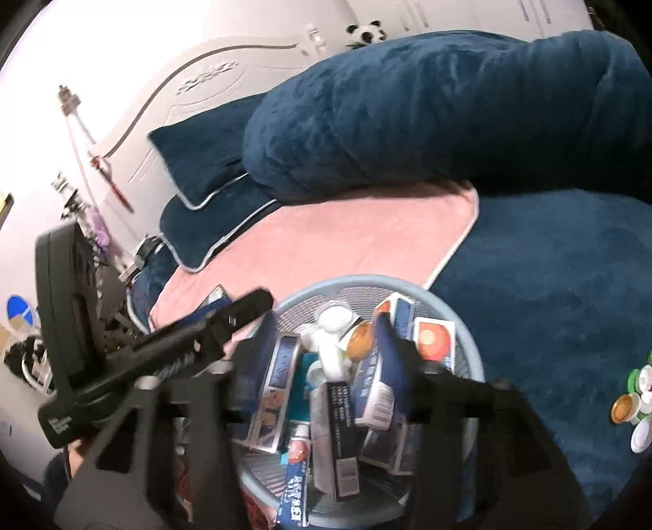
What's the depth to the point at (313,218), in centimeters? Format: JSON
Answer:
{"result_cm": 55.9}
I want to know how far the point at (136,106) is from the point at (201,386). Measure in centimeters. Format: JSON
Answer:
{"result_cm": 103.7}
How far into the scene is the point at (320,173), counting from the camera, in centimeters? Format: JSON
Answer:
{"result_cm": 51.8}
In terms of depth, which comes first from the camera: the point at (468,392) or the point at (232,322)? Format: JSON
Answer:
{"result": "point at (468,392)"}
depth from camera for the point at (201,386)
Measure in centimeters. Format: JSON
Answer:
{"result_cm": 6.8}
Tell me the distance between the camera and the point at (136,106). Measure in centimeters. Format: JSON
Answer:
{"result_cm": 60.0}
Is the camera more than 28 cm away from the point at (113,303)? Format: JSON
Answer:
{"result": true}
